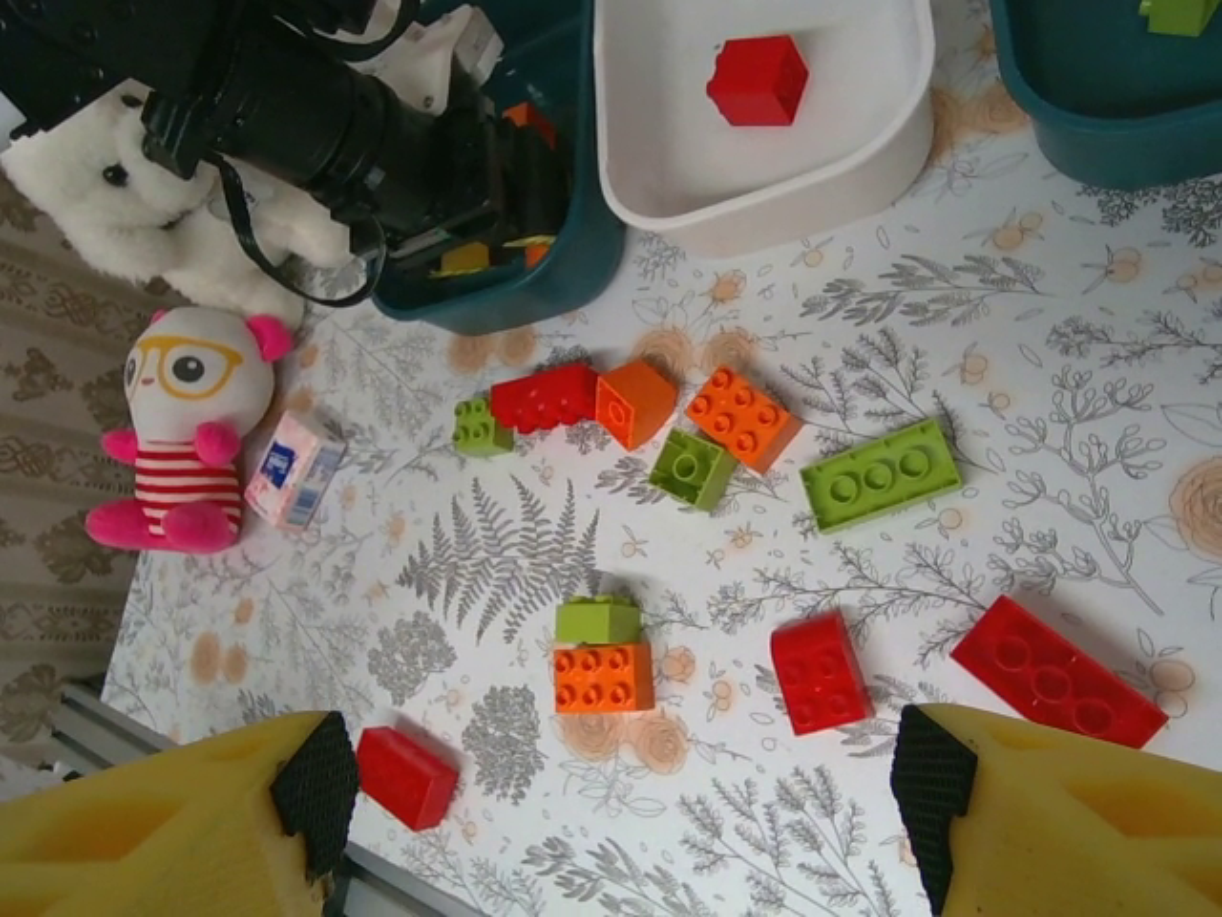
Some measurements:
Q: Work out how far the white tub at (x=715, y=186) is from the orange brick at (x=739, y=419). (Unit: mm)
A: Roughly 146 millimeters.
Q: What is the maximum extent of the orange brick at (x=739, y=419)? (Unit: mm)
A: Maybe 49 millimeters.
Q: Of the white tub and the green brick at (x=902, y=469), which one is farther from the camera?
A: The white tub is more distant.
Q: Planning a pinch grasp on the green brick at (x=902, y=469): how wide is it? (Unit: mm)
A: I'd say 32 millimeters.
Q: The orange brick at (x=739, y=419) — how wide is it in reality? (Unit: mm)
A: About 30 millimeters.
